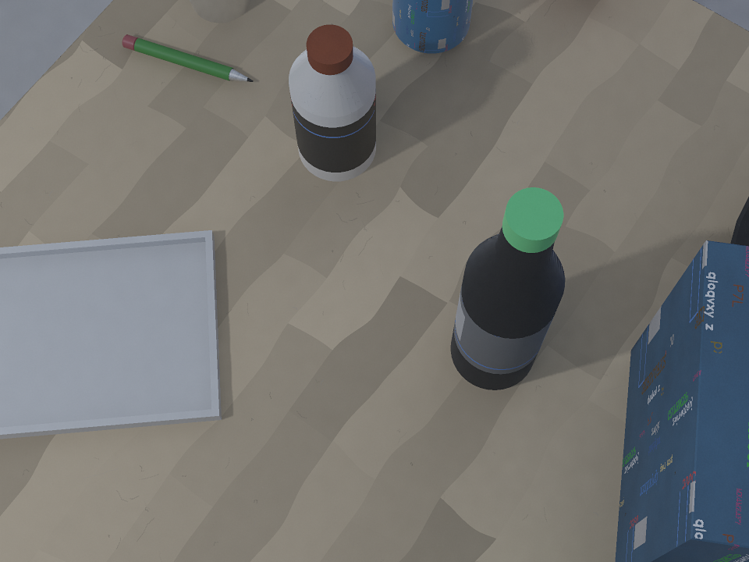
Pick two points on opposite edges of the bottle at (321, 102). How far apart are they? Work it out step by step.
Real size ≈ 5.7 cm
Edges: (291, 102), (375, 102)
Apparent size = 375 − 291 = 84 px
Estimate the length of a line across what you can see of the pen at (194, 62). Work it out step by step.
Real size ≈ 10.8 cm
Edges: (122, 40), (252, 81)
Apparent size = √((252 − 122)² + (81 − 40)²) = 136 px
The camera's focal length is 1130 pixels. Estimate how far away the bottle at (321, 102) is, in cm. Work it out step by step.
Distance = focal length × real size ÷ apparent size = 1130 × 5.7 ÷ 84 = 76.7 cm
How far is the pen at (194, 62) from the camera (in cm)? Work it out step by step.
Distance = focal length × real size ÷ apparent size = 1130 × 10.8 ÷ 136 = 89.7 cm
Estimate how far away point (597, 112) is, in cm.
86.8
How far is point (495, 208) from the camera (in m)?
0.84
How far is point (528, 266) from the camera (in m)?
0.61
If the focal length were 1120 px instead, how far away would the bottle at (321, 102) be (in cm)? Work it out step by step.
Distance = focal length × real size ÷ apparent size = 1120 × 5.7 ÷ 84 = 76.0 cm
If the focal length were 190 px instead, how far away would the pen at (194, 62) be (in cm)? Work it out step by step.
Distance = focal length × real size ÷ apparent size = 190 × 10.8 ÷ 136 = 15.1 cm
